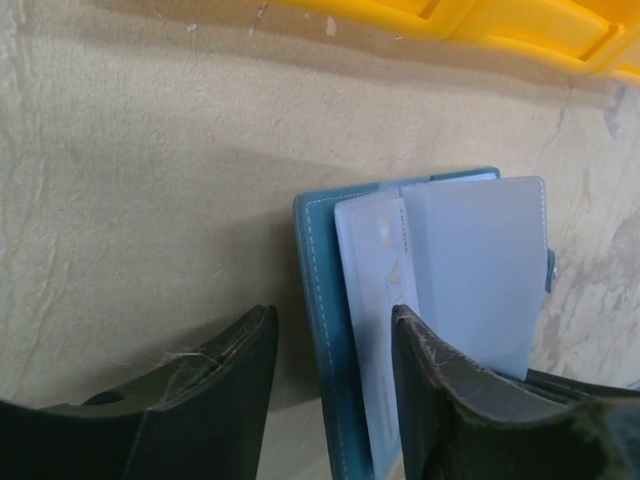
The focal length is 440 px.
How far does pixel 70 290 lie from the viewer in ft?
0.416

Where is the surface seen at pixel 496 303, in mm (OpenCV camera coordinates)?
(76, 27, 183)

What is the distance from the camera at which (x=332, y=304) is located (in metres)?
0.136

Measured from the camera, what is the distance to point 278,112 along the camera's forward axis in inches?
6.15

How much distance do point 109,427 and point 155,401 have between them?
2.3 cm

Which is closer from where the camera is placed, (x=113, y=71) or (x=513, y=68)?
(x=113, y=71)

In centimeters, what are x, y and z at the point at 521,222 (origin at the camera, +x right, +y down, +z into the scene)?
(8.3, -0.7, 17.5)

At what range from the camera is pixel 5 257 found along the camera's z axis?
4.62 inches

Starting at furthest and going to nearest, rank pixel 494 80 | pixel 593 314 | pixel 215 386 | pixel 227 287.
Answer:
pixel 593 314, pixel 494 80, pixel 227 287, pixel 215 386

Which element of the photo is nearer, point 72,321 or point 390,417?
point 72,321

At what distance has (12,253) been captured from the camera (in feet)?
0.387

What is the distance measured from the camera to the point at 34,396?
0.411 feet

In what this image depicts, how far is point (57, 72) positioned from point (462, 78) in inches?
6.66

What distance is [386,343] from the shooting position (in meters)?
0.156

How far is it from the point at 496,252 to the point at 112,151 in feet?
0.477

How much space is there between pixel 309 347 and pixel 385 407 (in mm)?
40

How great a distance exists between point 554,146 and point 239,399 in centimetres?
26.0

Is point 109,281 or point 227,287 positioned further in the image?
point 227,287

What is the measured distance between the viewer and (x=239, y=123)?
148 millimetres

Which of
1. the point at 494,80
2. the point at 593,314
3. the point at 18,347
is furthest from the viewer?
the point at 593,314

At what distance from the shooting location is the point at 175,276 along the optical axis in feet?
0.470

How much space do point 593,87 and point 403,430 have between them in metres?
0.292

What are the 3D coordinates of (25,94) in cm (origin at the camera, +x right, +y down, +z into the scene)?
(-7.3, -3.6, 11.5)
